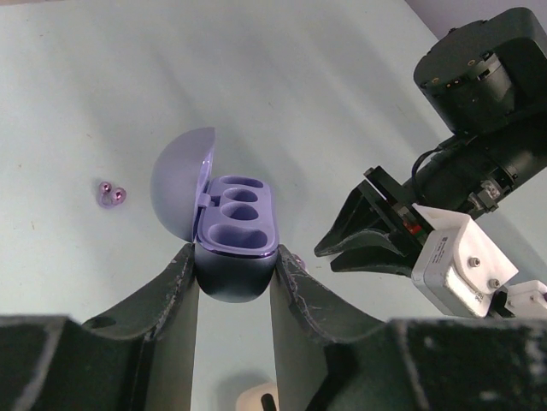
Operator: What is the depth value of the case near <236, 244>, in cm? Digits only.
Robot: 12.3
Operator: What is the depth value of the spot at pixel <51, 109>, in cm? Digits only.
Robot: 38.7
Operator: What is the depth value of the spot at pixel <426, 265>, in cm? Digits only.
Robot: 23.0
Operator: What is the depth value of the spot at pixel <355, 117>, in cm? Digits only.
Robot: 57.6
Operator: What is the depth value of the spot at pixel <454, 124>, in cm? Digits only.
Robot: 27.5
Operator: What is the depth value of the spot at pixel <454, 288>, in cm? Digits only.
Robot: 21.3
